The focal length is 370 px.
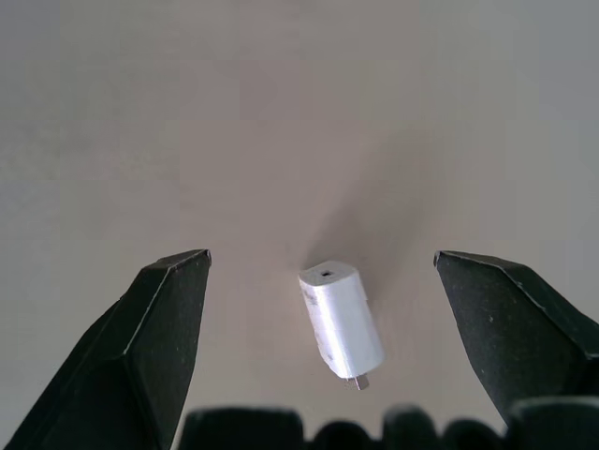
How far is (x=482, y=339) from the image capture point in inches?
3.25

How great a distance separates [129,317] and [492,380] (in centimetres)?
7.4

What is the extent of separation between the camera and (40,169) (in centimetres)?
17.6

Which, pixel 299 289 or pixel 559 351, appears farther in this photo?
pixel 299 289

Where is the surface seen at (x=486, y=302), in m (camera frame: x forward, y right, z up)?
(0.081, 0.042, -0.017)

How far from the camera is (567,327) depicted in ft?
0.204

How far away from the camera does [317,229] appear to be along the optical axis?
0.221m

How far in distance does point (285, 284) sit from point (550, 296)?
15.5cm

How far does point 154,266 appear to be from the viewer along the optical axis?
80 millimetres

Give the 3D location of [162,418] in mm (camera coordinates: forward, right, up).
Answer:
(68, -24, -36)

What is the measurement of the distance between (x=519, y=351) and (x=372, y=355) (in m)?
0.133

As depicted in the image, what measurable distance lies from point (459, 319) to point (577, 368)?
3.4 cm

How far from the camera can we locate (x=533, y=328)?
6.7cm

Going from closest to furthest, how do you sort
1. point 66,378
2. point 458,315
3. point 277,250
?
point 66,378, point 458,315, point 277,250

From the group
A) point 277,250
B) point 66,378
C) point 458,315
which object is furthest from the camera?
point 277,250

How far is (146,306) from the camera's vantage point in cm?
6.6

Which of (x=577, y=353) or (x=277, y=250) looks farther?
(x=277, y=250)

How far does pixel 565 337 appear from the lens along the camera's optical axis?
0.061 meters

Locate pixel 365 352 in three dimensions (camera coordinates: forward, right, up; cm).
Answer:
(19.4, 3.7, -6.8)

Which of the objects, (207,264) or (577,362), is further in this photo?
(207,264)

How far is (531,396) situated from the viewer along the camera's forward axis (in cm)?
6.8

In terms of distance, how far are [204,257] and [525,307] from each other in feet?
0.250
